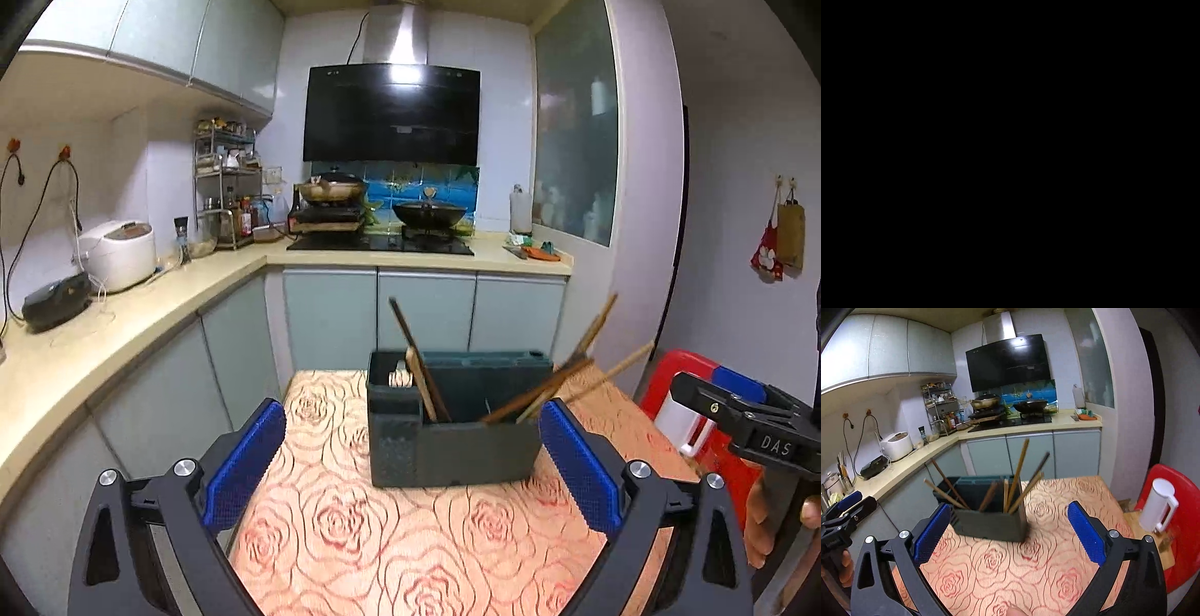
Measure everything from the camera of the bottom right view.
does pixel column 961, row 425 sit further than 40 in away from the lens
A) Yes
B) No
A
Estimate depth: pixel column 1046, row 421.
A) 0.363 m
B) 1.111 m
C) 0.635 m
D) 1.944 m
B
